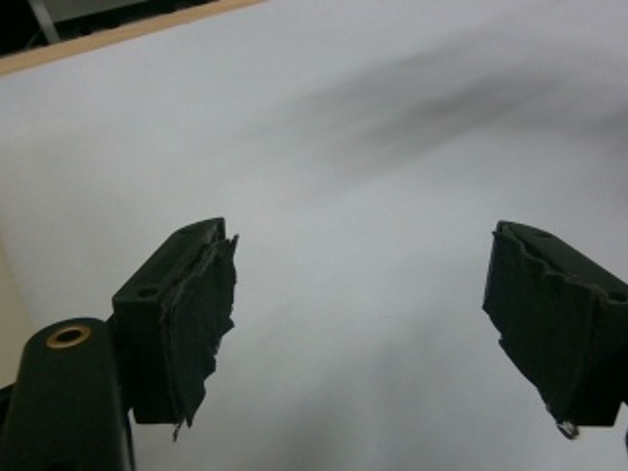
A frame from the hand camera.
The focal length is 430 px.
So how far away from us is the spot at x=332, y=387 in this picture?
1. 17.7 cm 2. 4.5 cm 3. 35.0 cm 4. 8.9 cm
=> 1. 17.7 cm
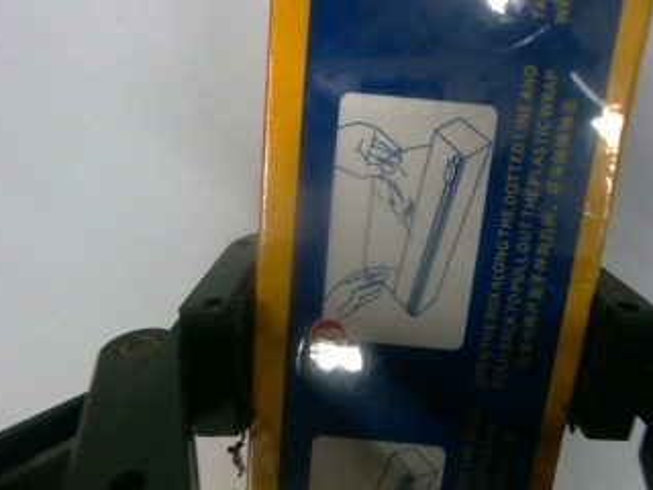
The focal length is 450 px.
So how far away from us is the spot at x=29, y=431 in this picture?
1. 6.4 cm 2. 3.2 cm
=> 1. 6.4 cm
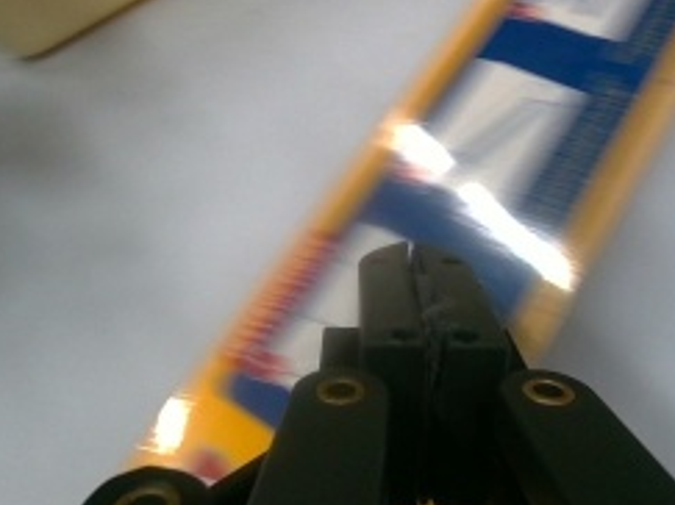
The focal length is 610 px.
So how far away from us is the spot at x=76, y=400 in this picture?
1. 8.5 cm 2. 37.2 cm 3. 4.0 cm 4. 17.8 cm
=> 4. 17.8 cm
